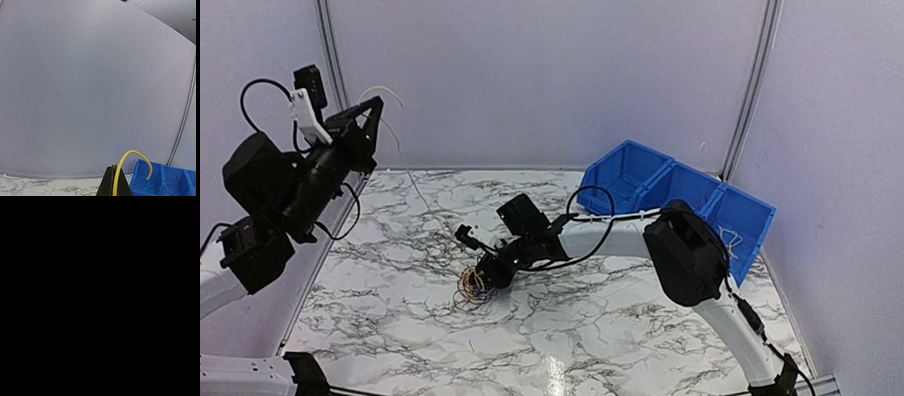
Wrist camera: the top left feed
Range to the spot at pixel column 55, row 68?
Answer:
about 0.548 m
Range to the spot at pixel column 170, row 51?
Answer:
about 0.720 m
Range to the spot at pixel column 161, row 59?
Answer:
about 0.709 m
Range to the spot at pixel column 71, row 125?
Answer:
about 0.610 m
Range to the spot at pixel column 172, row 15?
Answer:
about 1.953 m
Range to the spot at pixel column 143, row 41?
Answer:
about 0.651 m
